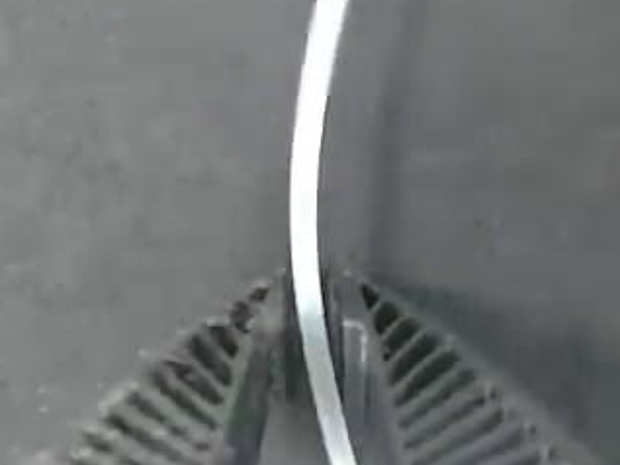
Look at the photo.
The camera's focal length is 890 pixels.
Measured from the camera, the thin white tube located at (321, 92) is 0.120 m away.
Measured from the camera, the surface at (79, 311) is 0.127 m away.
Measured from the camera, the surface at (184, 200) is 0.123 m away.
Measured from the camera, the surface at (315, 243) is 0.122 m away.
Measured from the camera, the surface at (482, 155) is 0.118 m away.
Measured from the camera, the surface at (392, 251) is 0.121 m away.
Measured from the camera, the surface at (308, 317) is 0.120 m away.
